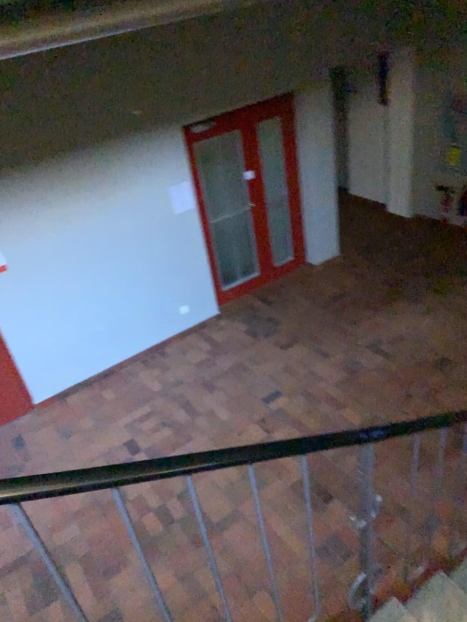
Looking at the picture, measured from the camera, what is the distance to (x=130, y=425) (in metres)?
4.79

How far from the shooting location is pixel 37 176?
4.30 m

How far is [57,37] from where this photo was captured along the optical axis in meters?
2.38

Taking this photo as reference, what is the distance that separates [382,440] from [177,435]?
1.73 m

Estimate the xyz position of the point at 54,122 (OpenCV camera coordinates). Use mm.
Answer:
(-1449, -1527, 4200)

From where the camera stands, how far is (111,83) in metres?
4.32

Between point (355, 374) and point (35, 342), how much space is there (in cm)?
303

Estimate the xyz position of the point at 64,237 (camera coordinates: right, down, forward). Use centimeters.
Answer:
(-150, -65, 463)

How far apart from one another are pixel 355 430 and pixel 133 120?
3.27 m

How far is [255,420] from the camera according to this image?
4616 mm

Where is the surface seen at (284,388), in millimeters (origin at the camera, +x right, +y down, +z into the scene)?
(481, 735, 4909)

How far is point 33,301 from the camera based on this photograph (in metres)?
4.70

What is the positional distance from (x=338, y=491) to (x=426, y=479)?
2.14 ft

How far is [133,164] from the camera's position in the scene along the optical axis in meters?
4.71

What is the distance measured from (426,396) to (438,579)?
98.4 inches

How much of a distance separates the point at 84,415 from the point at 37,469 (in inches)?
26.1

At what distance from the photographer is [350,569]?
10.7ft

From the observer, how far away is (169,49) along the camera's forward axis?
4.47 meters
